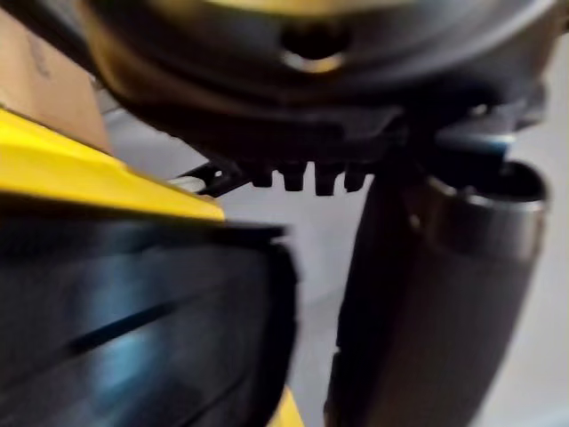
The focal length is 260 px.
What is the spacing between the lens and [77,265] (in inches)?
2.71

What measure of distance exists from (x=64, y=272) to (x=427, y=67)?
9.0 centimetres

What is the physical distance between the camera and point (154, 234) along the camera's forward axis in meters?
0.081

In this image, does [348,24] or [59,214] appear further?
[59,214]

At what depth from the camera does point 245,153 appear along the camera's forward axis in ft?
0.200

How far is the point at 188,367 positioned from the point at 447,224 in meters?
0.088

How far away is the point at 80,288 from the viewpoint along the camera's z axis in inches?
2.72

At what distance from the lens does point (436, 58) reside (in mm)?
40

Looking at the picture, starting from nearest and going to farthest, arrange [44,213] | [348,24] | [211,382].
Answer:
[348,24]
[44,213]
[211,382]

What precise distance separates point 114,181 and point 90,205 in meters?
0.018

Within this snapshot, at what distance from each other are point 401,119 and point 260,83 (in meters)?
0.026

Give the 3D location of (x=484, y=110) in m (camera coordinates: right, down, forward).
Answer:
(0.035, -0.022, 0.049)

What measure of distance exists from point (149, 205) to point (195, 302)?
0.037m

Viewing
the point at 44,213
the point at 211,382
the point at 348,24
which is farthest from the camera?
the point at 211,382

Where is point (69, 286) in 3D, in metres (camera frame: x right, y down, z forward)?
(-0.057, 0.015, 0.067)

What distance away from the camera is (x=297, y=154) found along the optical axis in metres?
0.061

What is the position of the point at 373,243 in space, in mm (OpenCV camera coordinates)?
(18, 4, 60)

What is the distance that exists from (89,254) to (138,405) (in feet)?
0.149

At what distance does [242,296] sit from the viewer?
4.08 inches

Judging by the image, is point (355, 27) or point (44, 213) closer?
point (355, 27)

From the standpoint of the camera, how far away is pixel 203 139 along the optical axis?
5.7 cm

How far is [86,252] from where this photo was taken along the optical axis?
0.229 ft

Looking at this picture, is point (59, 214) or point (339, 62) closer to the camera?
point (339, 62)
